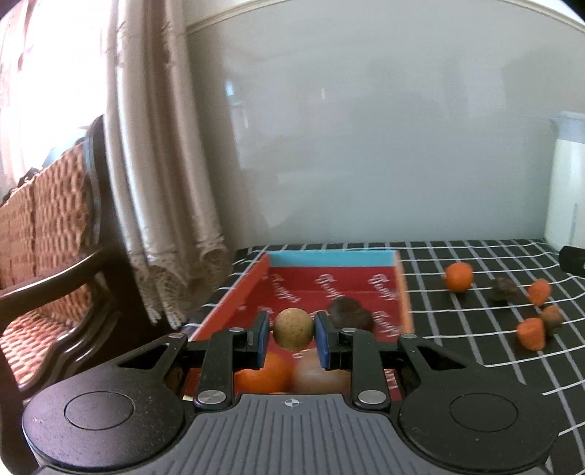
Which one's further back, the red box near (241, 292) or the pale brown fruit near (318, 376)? It's the red box.
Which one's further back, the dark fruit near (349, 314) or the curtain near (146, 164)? It's the curtain.
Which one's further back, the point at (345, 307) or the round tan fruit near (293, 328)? It's the point at (345, 307).
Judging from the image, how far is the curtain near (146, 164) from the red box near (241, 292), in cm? ~34 cm
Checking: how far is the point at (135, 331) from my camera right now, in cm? The point at (135, 331) sits about 57 cm away.
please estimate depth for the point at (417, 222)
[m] Approximately 0.49 m.
